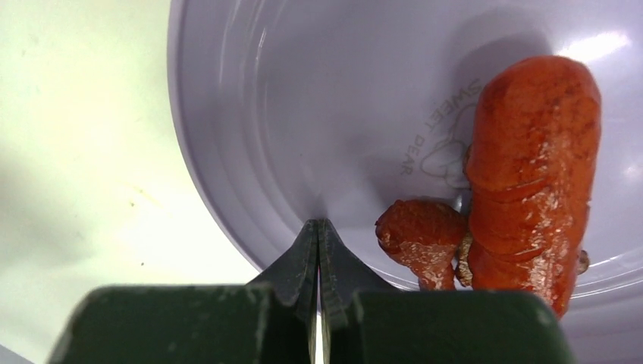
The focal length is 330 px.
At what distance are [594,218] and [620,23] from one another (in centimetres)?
6.9

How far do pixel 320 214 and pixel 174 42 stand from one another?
0.092 m

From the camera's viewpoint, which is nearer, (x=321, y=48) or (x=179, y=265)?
(x=321, y=48)

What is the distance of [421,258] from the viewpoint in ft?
0.424

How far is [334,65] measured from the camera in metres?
0.112

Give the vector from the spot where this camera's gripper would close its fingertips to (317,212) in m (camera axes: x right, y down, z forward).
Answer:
(0.001, -0.003, 0.004)

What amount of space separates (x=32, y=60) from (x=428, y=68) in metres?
0.169

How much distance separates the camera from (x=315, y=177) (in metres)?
0.142

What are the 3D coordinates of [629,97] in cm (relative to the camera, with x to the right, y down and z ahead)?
(9.2, -2.5, 9.5)

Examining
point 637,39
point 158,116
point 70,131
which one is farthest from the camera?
point 70,131

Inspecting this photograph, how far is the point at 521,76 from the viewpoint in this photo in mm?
87

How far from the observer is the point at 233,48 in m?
0.118

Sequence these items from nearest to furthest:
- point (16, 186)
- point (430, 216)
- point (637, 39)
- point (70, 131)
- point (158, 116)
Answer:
point (637, 39), point (430, 216), point (158, 116), point (70, 131), point (16, 186)

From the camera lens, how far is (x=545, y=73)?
0.280 feet

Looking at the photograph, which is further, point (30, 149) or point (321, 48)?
point (30, 149)

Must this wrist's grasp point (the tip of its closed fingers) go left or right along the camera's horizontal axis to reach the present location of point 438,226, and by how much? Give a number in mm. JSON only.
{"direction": "right", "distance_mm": 47}

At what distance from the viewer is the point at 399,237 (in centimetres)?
12.8

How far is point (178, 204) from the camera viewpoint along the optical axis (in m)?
0.180

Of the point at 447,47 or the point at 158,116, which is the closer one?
the point at 447,47

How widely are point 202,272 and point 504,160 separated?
19.4 centimetres

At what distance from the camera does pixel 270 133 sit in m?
0.135

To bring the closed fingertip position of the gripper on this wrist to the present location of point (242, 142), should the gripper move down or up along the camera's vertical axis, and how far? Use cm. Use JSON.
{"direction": "up", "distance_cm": 3.5}

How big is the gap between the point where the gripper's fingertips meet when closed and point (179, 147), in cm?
7.1

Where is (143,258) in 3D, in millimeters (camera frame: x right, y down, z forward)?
(-123, 54, 229)

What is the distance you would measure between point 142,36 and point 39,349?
0.596 m

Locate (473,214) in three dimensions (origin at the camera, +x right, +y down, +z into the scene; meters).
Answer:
(0.054, 0.012, 0.113)

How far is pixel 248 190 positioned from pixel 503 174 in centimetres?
10.9
